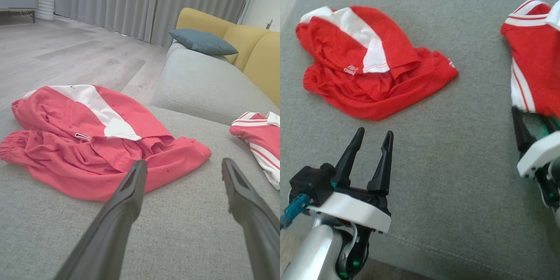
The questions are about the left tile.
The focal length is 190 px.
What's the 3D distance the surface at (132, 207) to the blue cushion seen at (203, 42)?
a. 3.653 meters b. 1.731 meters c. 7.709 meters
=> b
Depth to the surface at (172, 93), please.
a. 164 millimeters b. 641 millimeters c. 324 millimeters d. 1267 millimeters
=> b
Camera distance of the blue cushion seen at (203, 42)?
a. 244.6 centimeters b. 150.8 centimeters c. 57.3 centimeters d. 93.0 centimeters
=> b
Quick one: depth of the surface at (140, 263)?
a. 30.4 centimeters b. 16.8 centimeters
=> b
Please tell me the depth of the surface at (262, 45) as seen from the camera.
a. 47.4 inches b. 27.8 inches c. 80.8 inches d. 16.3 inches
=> a
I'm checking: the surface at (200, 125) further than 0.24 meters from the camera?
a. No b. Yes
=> b
